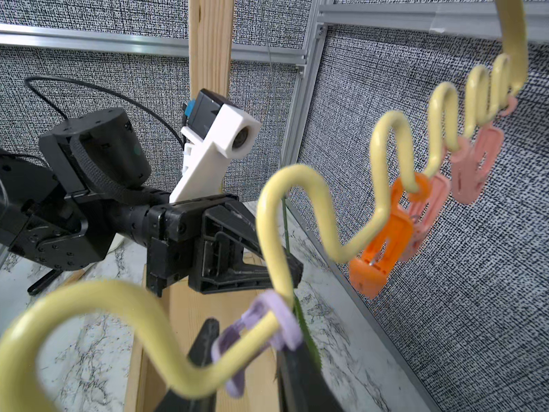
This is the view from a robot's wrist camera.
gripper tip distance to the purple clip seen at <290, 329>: 3.3 centimetres
